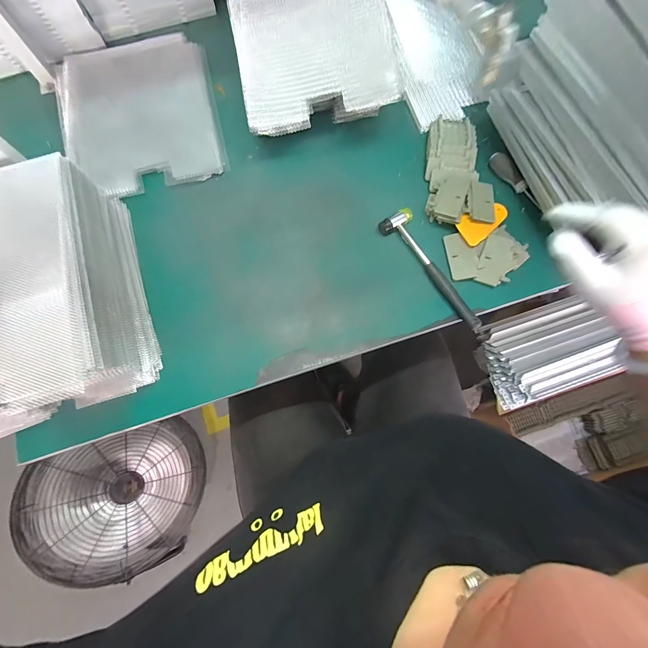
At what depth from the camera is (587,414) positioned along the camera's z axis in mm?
924

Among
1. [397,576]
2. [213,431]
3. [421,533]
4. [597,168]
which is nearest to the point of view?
[397,576]

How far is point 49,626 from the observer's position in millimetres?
1253

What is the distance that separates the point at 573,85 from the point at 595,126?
6.5 cm

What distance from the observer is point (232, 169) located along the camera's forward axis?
0.595 metres

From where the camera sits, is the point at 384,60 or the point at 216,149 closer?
the point at 384,60

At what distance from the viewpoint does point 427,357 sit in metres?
0.719

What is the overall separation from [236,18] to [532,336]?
806mm

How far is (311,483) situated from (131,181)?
1.990 ft

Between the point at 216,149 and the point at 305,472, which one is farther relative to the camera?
the point at 216,149

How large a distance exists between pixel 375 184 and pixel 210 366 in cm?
45.2

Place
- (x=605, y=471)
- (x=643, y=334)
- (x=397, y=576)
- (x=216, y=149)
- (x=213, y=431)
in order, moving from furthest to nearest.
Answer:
(x=213, y=431), (x=605, y=471), (x=216, y=149), (x=643, y=334), (x=397, y=576)

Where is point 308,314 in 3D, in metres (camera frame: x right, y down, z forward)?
(-0.027, -0.017, 0.541)

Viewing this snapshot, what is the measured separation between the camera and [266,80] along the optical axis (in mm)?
526

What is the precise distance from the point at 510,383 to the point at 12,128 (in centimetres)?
112.1

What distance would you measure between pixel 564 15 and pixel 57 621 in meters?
2.281

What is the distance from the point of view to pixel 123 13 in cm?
65.7

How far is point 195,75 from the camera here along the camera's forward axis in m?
0.640

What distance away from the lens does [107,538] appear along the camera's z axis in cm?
80.5

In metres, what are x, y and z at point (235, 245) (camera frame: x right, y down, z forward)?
(-0.161, -0.142, 0.572)

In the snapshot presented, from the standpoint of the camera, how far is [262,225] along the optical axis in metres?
0.575

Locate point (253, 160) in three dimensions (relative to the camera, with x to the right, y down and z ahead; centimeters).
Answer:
(-13.5, -31.2, 60.0)

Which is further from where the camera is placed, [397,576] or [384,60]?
[384,60]
